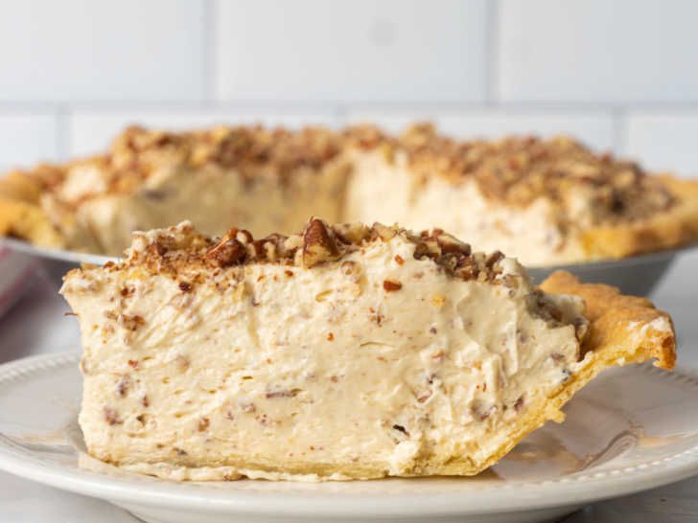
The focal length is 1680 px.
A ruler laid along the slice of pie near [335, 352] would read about 11.9 cm.
